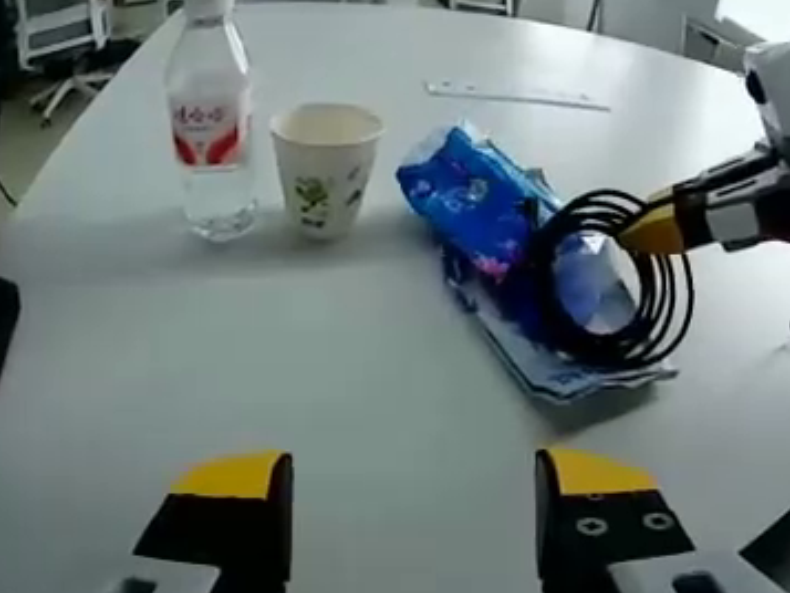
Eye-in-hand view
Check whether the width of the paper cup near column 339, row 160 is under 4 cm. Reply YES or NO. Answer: NO
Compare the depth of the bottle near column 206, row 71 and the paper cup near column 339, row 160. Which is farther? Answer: The paper cup lies farther out.
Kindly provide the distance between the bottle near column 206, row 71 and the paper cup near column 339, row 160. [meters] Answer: The distance is about 0.099 m.
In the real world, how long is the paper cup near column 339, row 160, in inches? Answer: Somewhere around 3.7 in.
